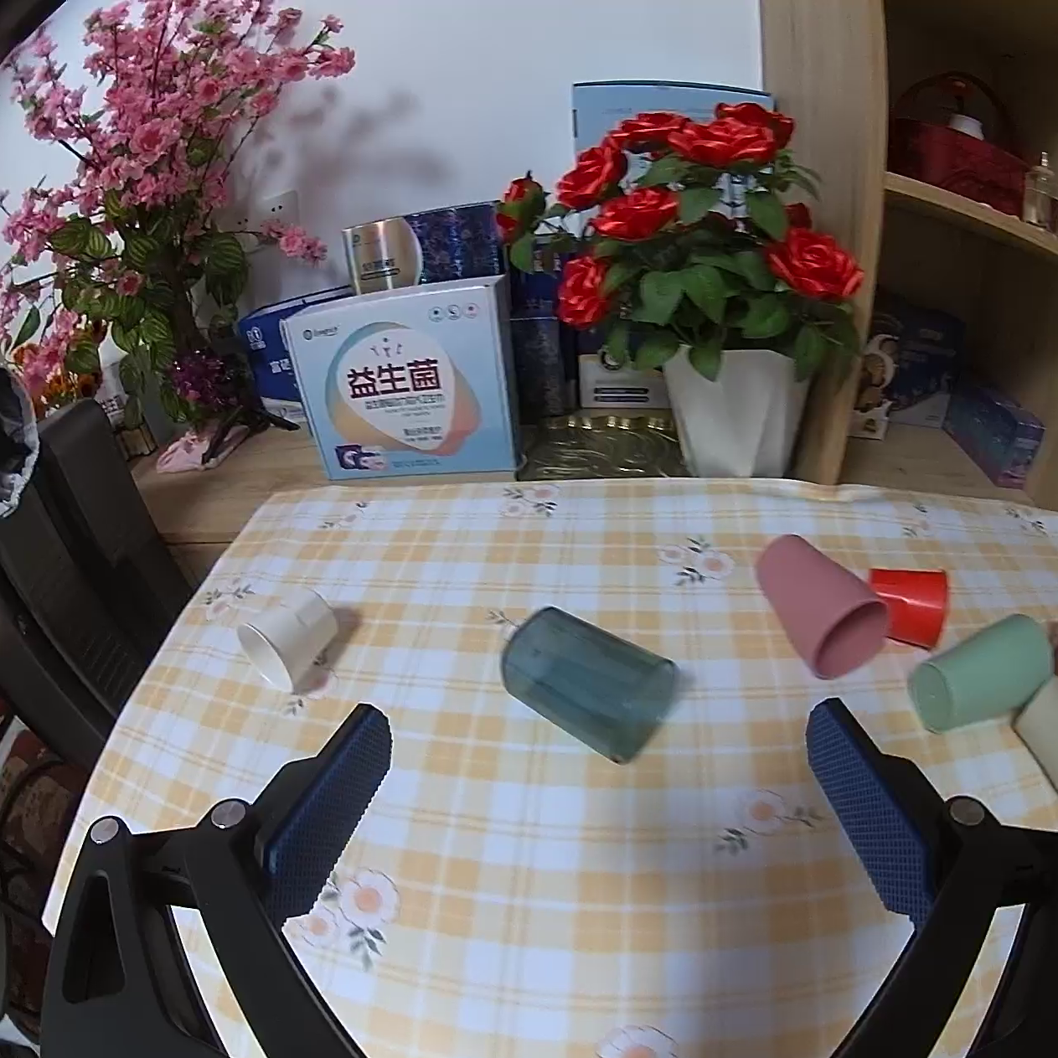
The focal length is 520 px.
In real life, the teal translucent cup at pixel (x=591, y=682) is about 11.0 centimeters long.
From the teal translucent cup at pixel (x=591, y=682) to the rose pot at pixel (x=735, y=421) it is 32.9 centimeters.
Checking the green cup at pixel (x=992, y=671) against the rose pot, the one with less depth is the green cup.
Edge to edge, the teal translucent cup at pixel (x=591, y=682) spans 6.3 centimeters.
